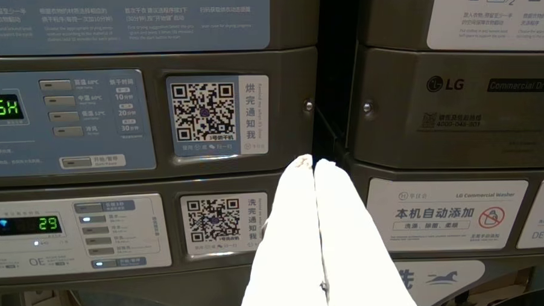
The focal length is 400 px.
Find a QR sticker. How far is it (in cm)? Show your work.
Pixel: (202, 101)
Edges: (173, 113), (236, 111)
Span in the image = sqrt((236 - 173)^2 + (113 - 111)^2) = 63 px
Real span: about 6.3 cm
Depth = focal length * real span / span in the image = 400 * 6.3 / 63 = 40.0 cm
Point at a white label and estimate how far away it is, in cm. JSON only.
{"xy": [433, 215], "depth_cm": 49.3}
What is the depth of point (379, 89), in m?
0.422
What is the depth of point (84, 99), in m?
0.377
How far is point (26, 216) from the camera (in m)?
0.440
